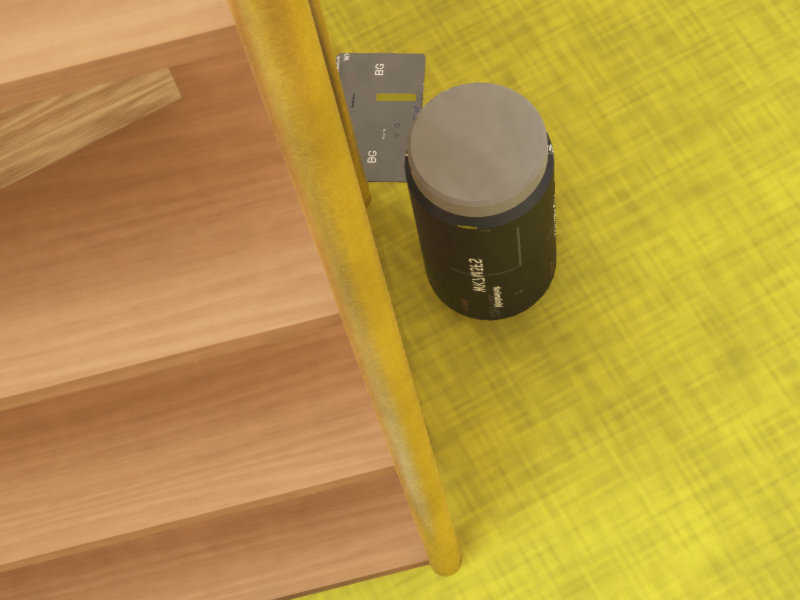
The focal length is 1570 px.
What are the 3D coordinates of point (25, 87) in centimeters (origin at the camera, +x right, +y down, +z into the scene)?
(-8.4, -4.7, 35.1)

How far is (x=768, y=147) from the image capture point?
35.10 inches

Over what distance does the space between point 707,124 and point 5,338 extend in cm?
50.9

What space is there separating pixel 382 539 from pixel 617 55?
0.321m

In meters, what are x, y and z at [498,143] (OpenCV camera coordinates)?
(0.047, -0.075, 0.748)

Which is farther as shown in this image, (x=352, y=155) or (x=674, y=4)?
(x=674, y=4)

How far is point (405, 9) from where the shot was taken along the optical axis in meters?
0.952

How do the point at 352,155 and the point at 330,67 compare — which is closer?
the point at 330,67

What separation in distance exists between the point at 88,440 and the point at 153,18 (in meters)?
0.355

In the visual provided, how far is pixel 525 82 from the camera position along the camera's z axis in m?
0.924

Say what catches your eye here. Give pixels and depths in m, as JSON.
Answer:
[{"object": "card", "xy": [382, 107], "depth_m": 0.926}]

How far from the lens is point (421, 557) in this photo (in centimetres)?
81.0

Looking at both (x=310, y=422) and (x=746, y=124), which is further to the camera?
(x=746, y=124)

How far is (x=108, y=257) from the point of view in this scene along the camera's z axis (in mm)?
517

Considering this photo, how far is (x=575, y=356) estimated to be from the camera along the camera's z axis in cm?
85.5

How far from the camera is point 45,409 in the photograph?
0.681 m

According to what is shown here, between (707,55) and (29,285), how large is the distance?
522mm

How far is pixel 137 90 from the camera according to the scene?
52.2 centimetres
